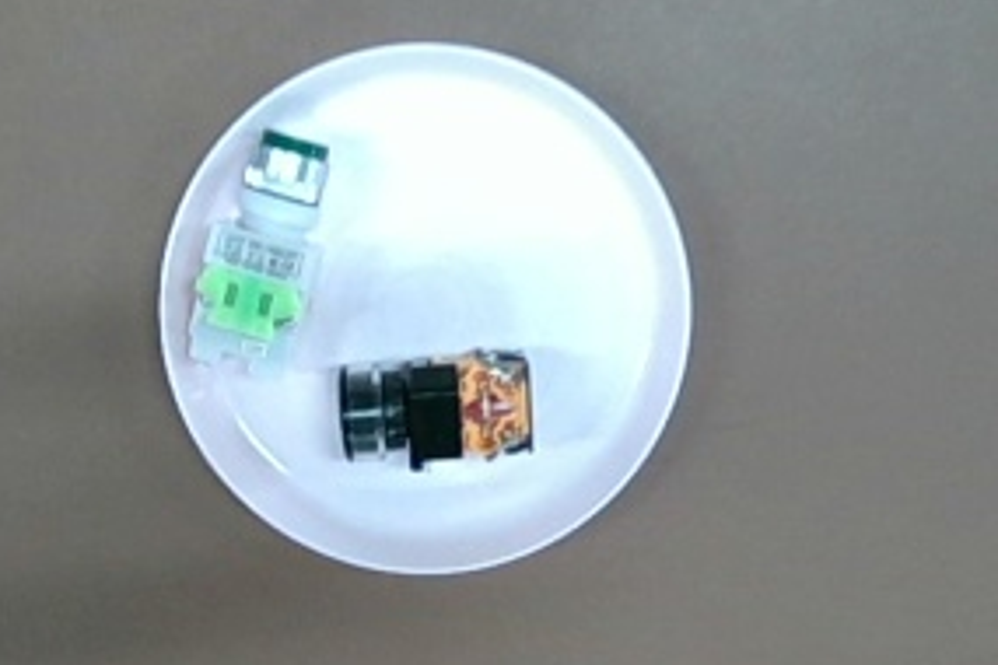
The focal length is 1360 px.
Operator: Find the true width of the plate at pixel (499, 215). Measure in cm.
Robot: 18.4 cm
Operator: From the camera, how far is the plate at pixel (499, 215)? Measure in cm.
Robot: 47.8 cm
